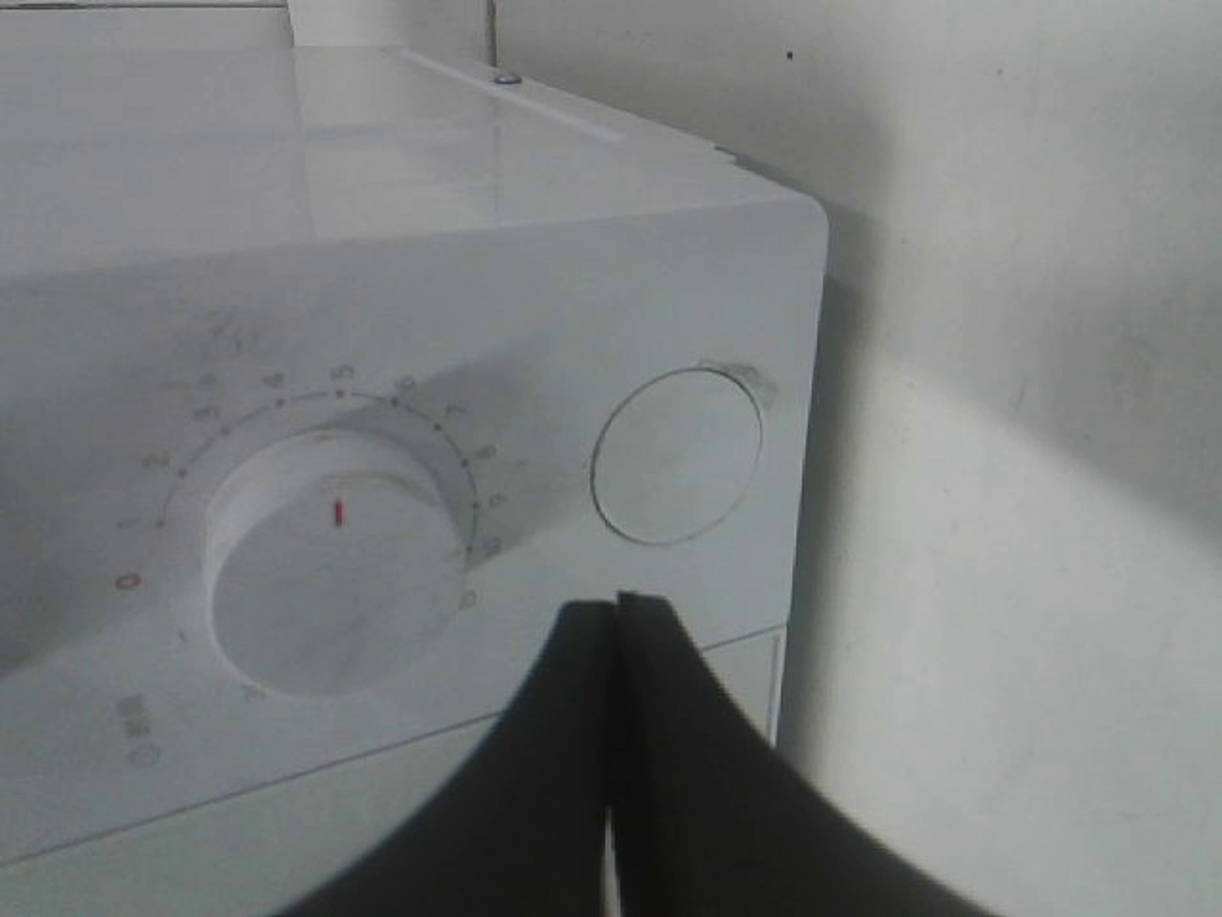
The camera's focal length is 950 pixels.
Prompt: Depth of the round button at (676,453) from the viewer?
A. 32 centimetres
B. 17 centimetres
Response: B

Prompt: Would a ruler show the round button at (676,453) as wider than 6.3 centimetres?
A. No
B. Yes
Response: A

